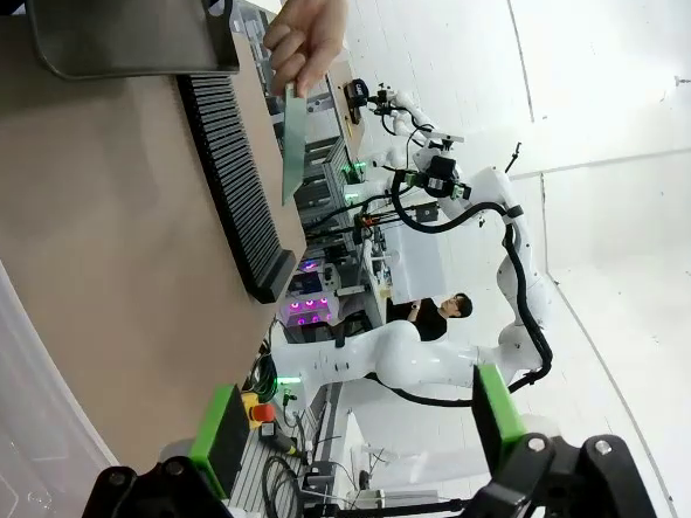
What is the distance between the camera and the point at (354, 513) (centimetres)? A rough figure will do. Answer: 108 centimetres
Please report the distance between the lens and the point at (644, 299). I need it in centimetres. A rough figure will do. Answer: 383 centimetres
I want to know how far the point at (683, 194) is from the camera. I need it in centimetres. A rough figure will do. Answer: 410 centimetres
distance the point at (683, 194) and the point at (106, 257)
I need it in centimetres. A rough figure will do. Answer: 589 centimetres
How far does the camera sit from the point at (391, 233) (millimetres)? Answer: 2829 millimetres
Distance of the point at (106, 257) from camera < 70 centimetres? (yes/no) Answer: yes
